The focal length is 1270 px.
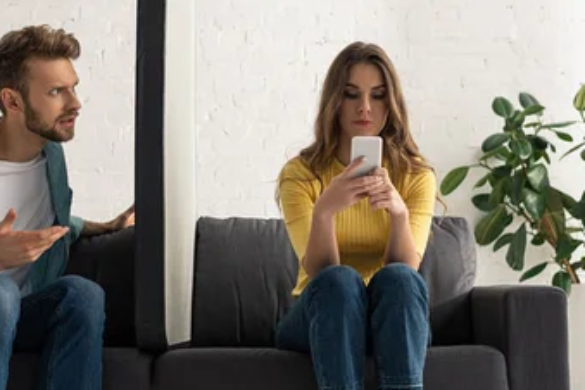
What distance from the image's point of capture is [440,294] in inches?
127

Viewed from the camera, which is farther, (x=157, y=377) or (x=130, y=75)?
(x=130, y=75)

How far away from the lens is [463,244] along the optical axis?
3386mm

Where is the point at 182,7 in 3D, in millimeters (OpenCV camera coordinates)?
(-279, -474, 3208)

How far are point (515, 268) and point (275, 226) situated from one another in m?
2.09

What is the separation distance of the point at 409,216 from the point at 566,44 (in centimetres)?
300

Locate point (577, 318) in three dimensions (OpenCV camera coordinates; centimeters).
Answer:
(116, 50, 521)

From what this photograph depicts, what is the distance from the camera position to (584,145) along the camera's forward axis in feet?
18.2

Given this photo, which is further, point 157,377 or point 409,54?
point 409,54

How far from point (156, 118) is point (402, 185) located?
0.60m

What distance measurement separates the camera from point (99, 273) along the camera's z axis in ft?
10.6

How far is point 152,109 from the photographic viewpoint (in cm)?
264

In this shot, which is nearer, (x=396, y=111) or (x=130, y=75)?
(x=396, y=111)

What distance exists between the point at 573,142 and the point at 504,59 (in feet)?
1.53

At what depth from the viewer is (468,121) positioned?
5.56 meters

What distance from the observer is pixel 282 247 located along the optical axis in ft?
11.1

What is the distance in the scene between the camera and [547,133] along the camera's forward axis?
18.4 ft

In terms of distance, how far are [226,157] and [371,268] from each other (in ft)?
8.83

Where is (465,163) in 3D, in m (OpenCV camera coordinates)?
(0.75, -0.14, 5.57)

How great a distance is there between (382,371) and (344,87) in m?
0.68

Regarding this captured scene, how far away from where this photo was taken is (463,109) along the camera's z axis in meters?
5.57
